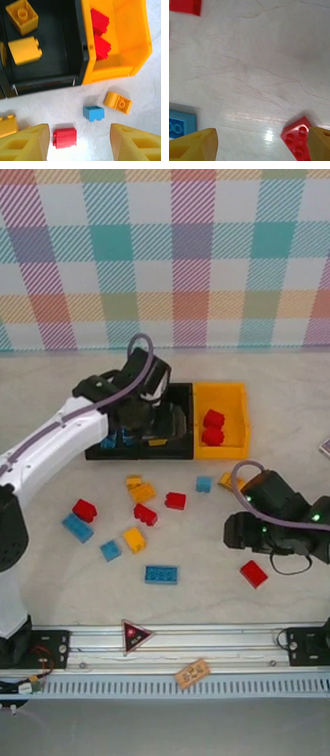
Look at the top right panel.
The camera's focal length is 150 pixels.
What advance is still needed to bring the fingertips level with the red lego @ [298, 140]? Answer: about 4.7 cm
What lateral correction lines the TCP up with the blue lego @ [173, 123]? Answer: 12.2 cm left
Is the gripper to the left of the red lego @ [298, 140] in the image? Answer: yes
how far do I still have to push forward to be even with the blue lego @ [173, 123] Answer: about 9.5 cm
